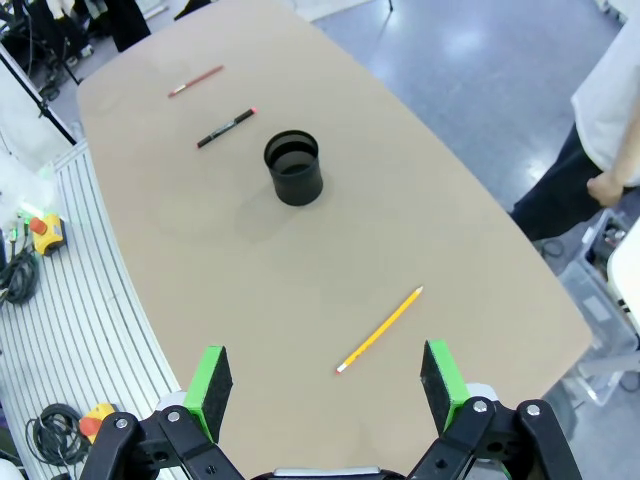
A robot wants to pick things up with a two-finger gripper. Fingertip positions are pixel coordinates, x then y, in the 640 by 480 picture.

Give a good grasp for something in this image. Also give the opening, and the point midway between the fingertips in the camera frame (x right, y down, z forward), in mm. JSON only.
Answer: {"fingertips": [[265, 170], [322, 156]], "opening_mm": 90, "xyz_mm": [-41, -133, 549]}

